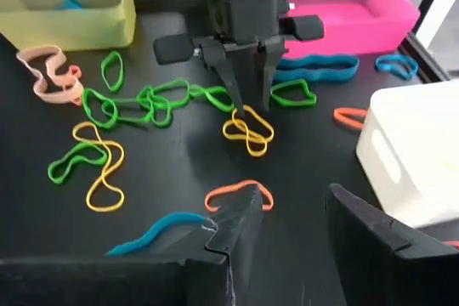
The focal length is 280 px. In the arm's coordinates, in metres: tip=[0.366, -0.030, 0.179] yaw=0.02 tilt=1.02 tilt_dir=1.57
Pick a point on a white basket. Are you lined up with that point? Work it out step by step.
White basket: at (450, 144)
Spot straight below the gripper: (276, 293)
Error right in the image ≈ 0.229 m
Error up in the image ≈ 0.174 m
Image right, in the arm's axes = (cos(yaw), sin(yaw)) = (cos(0.02), sin(0.02)) = (1.000, 0.020)
Image up, in the arm's axes = (-sin(yaw), cos(yaw)) = (-0.020, 1.000)
Move = error right × image right + error up × image up = 0.229 × (1.000, 0.020) + 0.174 × (-0.020, 1.000) = (0.226, 0.179) m
New position = tip + move = (0.366, -0.030) + (0.226, 0.179) = (0.592, 0.149) m
Distance to move = √(0.226² + 0.179²) = 0.288 m
Lined up (within 0.02 m)? 0.288 ≥ 0.02, so no
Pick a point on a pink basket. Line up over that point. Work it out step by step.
Pink basket: at (357, 26)
Spot straight below the gripper: (276, 293)
Error right in the image ≈ 0.125 m
Error up in the image ≈ 0.361 m
Image right, in the arm's axes = (cos(yaw), sin(yaw)) = (cos(0.02), sin(0.02)) = (1.000, 0.020)
Image up, in the arm's axes = (-sin(yaw), cos(yaw)) = (-0.020, 1.000)
Move = error right × image right + error up × image up = 0.125 × (1.000, 0.020) + 0.361 × (-0.020, 1.000) = (0.118, 0.363) m
New position = tip + move = (0.366, -0.030) + (0.118, 0.363) = (0.484, 0.333) m
Distance to move = √(0.118² + 0.363²) = 0.382 m
Lined up to begin with (within 0.02 m)? 0.382 ≥ 0.02, so no
